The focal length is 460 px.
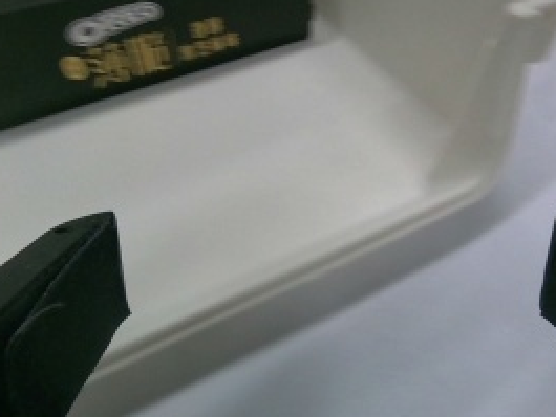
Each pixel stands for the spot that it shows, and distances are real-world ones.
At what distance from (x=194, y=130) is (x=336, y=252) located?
102mm

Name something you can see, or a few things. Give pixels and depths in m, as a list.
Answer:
- black box [105, 47]: 0.214 m

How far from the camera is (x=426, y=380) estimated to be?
147mm

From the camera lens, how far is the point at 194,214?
189 millimetres

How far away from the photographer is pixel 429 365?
0.490 feet

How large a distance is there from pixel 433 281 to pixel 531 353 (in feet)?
0.127

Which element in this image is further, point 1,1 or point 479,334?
point 1,1

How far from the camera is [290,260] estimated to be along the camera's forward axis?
16.9 cm

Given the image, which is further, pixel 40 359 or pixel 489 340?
pixel 489 340

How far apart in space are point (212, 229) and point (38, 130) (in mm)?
108

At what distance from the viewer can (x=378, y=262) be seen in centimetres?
17.4

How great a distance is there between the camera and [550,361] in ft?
0.488

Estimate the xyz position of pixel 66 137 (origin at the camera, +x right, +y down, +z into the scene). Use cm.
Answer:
(-10.1, -3.4, 21.9)

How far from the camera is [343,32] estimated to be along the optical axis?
263 mm

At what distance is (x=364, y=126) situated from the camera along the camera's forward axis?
219 mm

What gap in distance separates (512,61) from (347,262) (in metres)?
0.087

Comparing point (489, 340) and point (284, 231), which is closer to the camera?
point (489, 340)

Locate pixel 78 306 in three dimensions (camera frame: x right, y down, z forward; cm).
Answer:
(-3.4, 1.7, 7.8)
